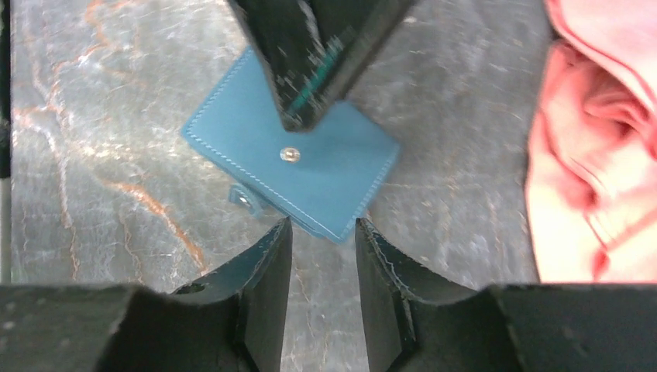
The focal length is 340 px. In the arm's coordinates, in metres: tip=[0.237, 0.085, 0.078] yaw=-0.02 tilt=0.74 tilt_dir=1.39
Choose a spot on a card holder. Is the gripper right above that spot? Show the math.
Card holder: at (313, 173)
Spot straight below the gripper: (315, 208)
Error right in the picture ~ 0.000 m
Error up in the picture ~ 0.018 m
Picture right, in the arm's axes = (cos(yaw), sin(yaw)) = (cos(-0.02), sin(-0.02)) = (1.000, -0.020)
Picture up, in the arm's axes = (-sin(yaw), cos(yaw)) = (0.020, 1.000)
Move = error right * picture right + error up * picture up = 0.000 * (1.000, -0.020) + 0.018 * (0.020, 1.000) = (0.000, 0.018) m
Goal = tip + move = (0.237, 0.085) + (0.000, 0.018) = (0.237, 0.103) m
Distance to move = sqrt(0.000**2 + 0.018**2) = 0.018 m
Lined up (within 0.02 m)? 0.018 < 0.02, so yes
